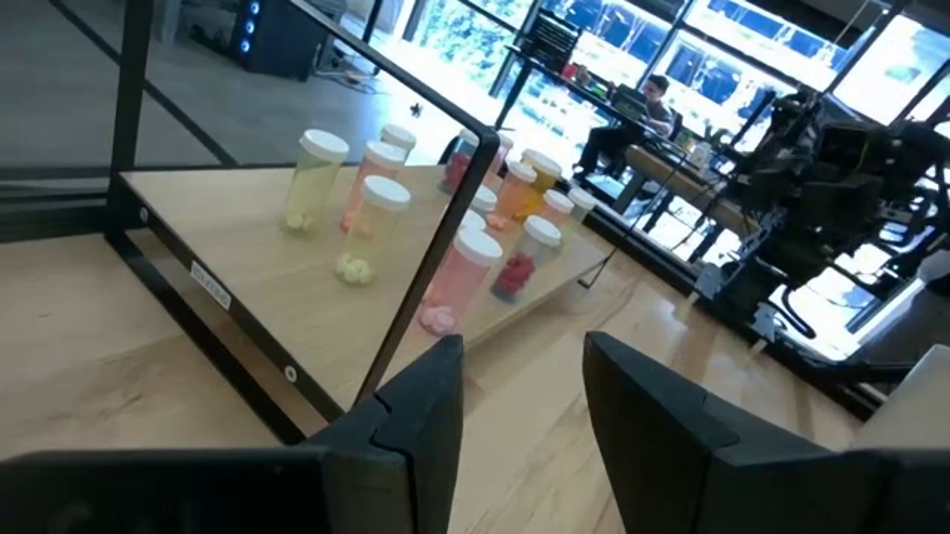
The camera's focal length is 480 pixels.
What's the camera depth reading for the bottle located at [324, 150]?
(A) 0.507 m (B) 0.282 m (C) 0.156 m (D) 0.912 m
(B)
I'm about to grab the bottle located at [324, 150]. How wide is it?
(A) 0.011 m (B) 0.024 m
(B)
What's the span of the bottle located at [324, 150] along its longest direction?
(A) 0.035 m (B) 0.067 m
(B)
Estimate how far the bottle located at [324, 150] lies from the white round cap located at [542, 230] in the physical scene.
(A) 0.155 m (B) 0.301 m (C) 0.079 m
(A)
